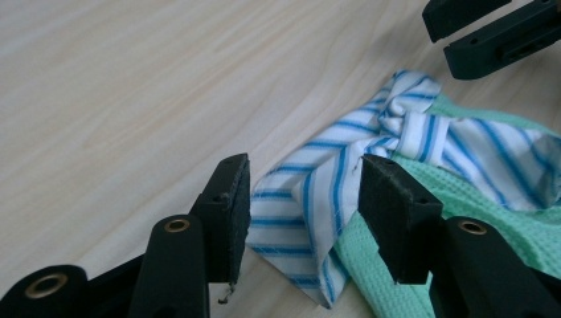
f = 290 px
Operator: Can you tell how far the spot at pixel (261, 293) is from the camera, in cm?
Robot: 13.1
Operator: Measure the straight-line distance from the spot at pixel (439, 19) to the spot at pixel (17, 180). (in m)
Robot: 0.242
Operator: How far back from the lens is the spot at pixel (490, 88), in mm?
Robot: 197
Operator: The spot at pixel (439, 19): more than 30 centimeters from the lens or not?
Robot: no
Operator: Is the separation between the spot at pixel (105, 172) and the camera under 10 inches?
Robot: yes
